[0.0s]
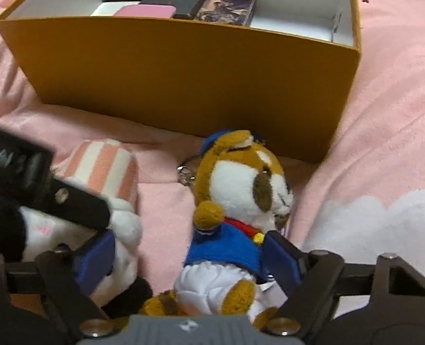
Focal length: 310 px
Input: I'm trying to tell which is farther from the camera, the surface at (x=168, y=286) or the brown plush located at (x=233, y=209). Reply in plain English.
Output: My answer is the surface at (x=168, y=286).
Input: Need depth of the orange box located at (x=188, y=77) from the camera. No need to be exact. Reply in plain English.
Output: I'd say 8 inches.
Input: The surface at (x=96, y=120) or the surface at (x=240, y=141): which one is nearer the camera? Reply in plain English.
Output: That would be the surface at (x=240, y=141).
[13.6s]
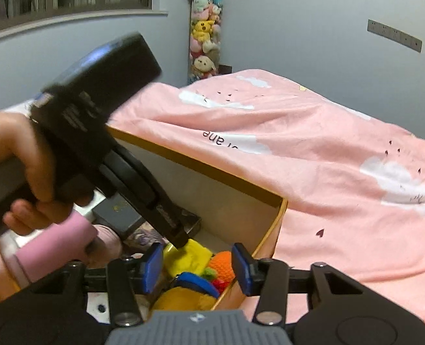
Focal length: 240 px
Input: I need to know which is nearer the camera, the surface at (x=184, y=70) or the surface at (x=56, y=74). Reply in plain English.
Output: I'd say the surface at (x=56, y=74).
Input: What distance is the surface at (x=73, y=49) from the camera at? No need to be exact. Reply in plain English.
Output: 46 inches or so.
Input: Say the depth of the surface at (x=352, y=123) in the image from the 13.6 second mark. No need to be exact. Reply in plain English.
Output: About 20 inches from the camera.
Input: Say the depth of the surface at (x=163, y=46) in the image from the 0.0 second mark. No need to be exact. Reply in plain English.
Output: Roughly 8 inches.
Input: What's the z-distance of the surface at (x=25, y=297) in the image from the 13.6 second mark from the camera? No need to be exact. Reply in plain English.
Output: I'd say 2 inches.
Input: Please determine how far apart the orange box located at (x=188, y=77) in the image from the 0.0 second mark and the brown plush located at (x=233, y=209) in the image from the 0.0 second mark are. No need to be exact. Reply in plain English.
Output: My estimate is 4 inches.
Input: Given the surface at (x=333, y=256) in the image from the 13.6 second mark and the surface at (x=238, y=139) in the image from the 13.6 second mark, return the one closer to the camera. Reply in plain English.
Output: The surface at (x=333, y=256) in the image from the 13.6 second mark is closest.
